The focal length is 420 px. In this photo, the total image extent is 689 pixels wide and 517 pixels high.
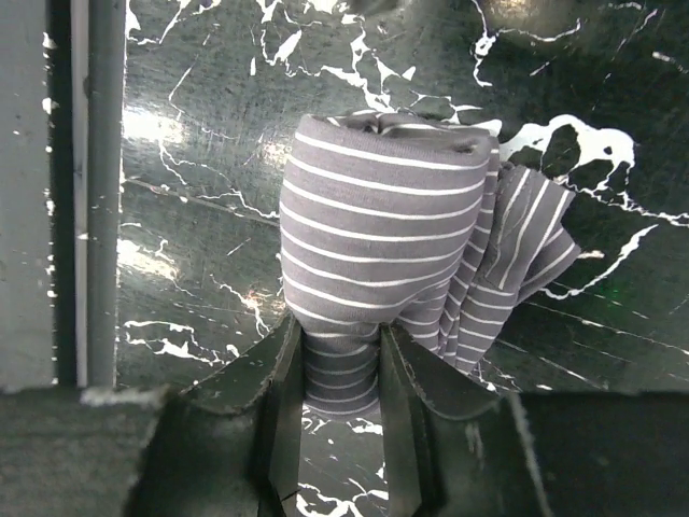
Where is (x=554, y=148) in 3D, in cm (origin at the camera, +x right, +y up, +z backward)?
(6.8, 3.8, -13.7)

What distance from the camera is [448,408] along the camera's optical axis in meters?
0.065

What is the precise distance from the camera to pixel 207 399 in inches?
2.76

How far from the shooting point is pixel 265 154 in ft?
0.560

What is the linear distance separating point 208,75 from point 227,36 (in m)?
0.017

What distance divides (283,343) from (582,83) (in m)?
0.120

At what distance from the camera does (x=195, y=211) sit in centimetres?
18.8

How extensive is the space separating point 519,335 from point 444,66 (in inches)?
3.90

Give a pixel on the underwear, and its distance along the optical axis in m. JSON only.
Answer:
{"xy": [378, 214], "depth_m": 0.100}

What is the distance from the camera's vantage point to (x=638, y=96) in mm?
127

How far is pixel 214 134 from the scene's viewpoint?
176mm

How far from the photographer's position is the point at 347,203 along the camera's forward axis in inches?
3.94

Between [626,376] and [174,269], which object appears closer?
[626,376]

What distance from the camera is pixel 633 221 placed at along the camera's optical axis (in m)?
0.135

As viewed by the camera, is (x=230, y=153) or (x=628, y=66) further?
(x=230, y=153)

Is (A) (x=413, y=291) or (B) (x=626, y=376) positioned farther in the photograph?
(B) (x=626, y=376)

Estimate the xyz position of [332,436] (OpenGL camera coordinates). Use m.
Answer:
(-0.008, -0.080, -0.194)

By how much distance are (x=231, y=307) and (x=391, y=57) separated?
4.90 inches
